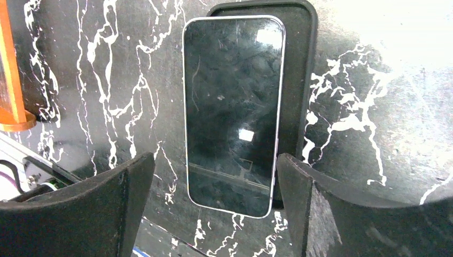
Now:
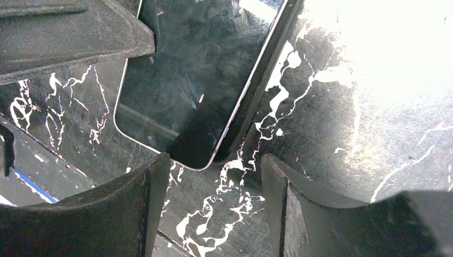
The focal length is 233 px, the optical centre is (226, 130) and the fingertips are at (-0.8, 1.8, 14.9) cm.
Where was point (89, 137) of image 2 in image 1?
[165, 199]
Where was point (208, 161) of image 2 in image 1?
[268, 208]
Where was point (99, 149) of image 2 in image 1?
[173, 208]
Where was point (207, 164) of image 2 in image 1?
[268, 211]
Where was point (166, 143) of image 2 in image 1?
[232, 203]
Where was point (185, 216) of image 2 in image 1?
[252, 255]
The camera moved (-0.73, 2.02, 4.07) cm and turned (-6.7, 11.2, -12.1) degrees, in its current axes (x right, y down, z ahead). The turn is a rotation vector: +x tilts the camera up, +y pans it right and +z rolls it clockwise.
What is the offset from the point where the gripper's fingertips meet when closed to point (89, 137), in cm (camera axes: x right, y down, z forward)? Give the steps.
In image 1: (165, 199)
Lens distortion: small
Without the rotation = (165, 199) rotated by (6.7, -11.2, 12.1) degrees = (104, 155)
Shift in y = 155 - 137 = 18 px
Pixels from centre = 155 - 130 = 25 px
Depth = (focal length · move down - pixels from centre · move ahead) / shift = (233 · 2.02 - 25 · 4.07) / 18 = (470.66 - 101.75) / 18 = 368.91 / 18 = 20.5 cm
Right of the camera = (x - centre x) · depth / focal length = (89 - 226) · 20.5 / 233 = -12.1 cm
Down from the camera = (y - centre y) · depth / focal length = (137 - 130) · 20.5 / 233 = 0.6 cm
From the fingertips = (right, down, depth) - fingertips = (-12.1, 0.6, 20.5) - (-0.8, 1.8, 14.9) = (-11.3, -1.2, 5.6) cm
Between the fingers? no
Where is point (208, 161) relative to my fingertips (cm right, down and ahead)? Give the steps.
In image 1: (268, 208)
Lens distortion: small
Without the rotation = (268, 208) rotated by (6.7, -11.2, 12.1) degrees = (208, 180)
Shift in y = 180 - 161 = 19 px
Pixels from centre = 180 - 130 = 50 px
Depth = (focal length · move down - pixels from centre · move ahead) / shift = (233 · 2.02 - 50 · 4.07) / 19 = (470.66 - 203.5) / 19 = 267.16 / 19 = 14.1 cm
Right of the camera = (x - centre x) · depth / focal length = (208 - 226) · 14.1 / 233 = -1.1 cm
Down from the camera = (y - centre y) · depth / focal length = (161 - 130) · 14.1 / 233 = 1.9 cm
From the fingertips = (right, down, depth) - fingertips = (-1.1, 1.9, 14.1) - (-0.8, 1.8, 14.9) = (-0.3, 0.1, -0.8) cm
Between the fingers? yes
